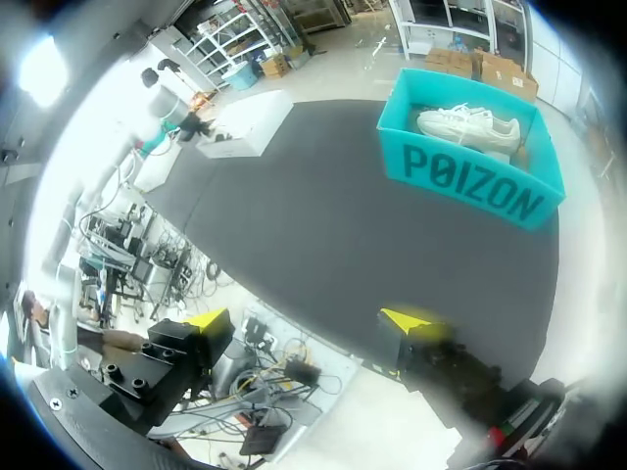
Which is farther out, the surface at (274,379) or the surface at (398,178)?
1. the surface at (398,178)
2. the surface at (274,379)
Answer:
2
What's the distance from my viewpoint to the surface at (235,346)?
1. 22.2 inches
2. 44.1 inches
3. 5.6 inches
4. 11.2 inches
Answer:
2
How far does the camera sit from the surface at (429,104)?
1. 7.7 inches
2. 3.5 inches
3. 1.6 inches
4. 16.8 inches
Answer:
4
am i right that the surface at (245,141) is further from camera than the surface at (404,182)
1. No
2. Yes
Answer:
2
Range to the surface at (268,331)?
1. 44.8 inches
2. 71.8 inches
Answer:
1
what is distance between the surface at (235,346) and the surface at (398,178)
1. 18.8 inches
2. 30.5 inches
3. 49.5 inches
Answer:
3
